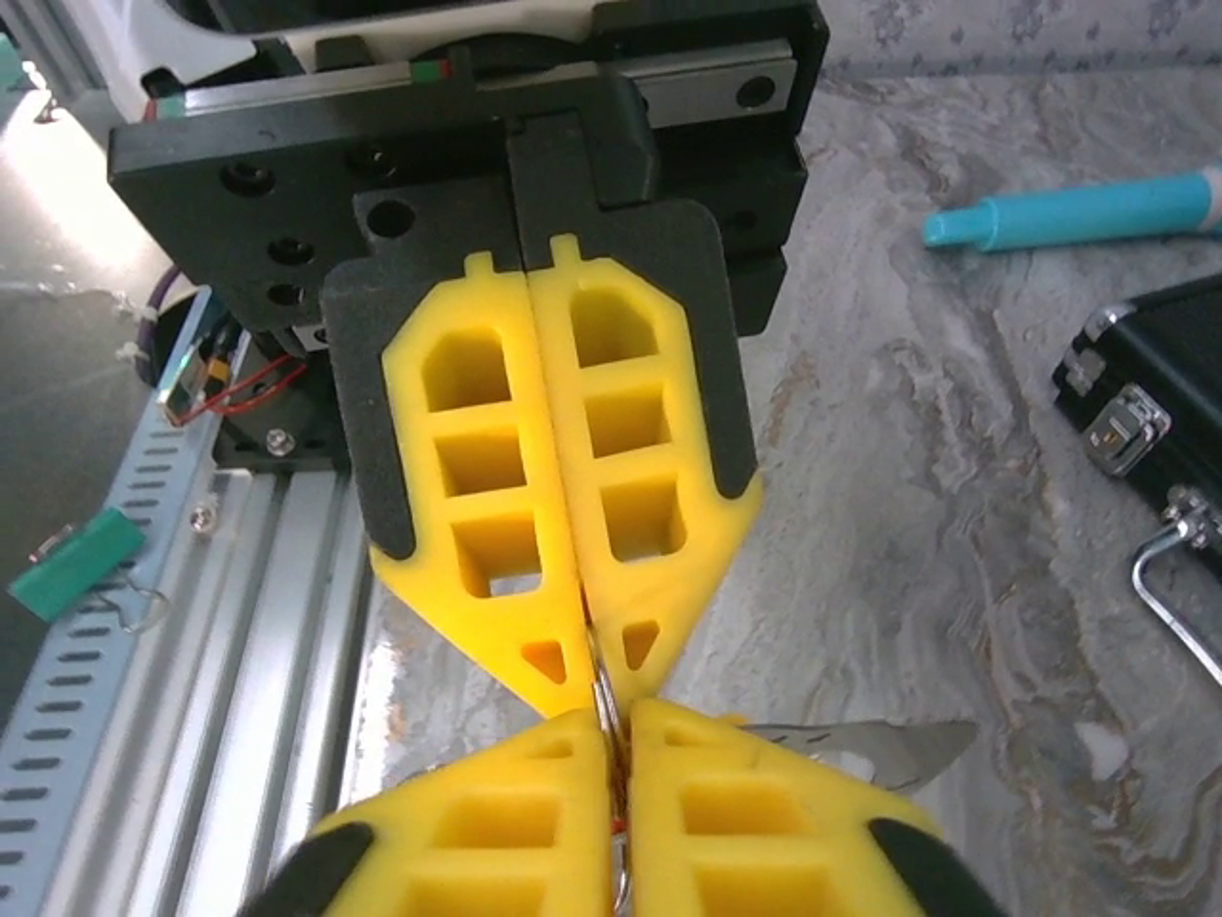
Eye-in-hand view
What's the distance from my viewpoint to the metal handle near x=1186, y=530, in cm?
31.3 cm
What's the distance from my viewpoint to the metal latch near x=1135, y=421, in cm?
32.9 cm
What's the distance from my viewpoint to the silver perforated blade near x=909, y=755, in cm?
28.5 cm
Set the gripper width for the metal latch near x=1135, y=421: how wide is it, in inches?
1.0 in
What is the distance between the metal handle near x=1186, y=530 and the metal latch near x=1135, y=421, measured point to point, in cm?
5.1 cm
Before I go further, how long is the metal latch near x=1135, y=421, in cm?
4.0 cm
